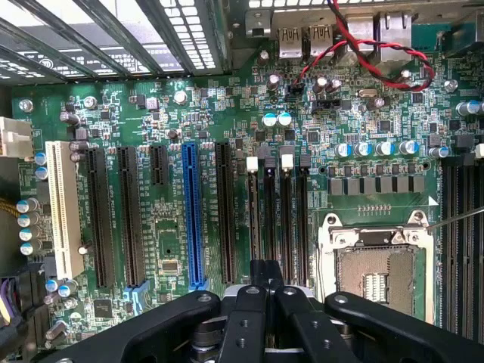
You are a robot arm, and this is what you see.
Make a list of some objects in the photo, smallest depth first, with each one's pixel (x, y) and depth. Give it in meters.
- black expansion slot: [305, 160], 0.173 m
- silver capacitor: [274, 80], 0.176 m
- silver capacitor: [321, 83], 0.176 m
- white expansion slot: [63, 188], 0.180 m
- silver capacitor: [411, 147], 0.181 m
- silver capacitor: [441, 152], 0.182 m
- silver capacitor: [463, 109], 0.183 m
- black expansion slot: [159, 168], 0.185 m
- black expansion slot: [223, 159], 0.185 m
- blue expansion slot: [190, 153], 0.186 m
- silver capacitor: [73, 119], 0.186 m
- black expansion slot: [97, 175], 0.187 m
- black memory slot: [286, 184], 0.188 m
- black expansion slot: [269, 192], 0.189 m
- silver capacitor: [31, 204], 0.190 m
- silver capacitor: [32, 218], 0.190 m
- black expansion slot: [254, 212], 0.191 m
- black expansion slot: [134, 255], 0.191 m
- green motherboard: [207, 177], 0.193 m
- silver capacitor: [60, 327], 0.198 m

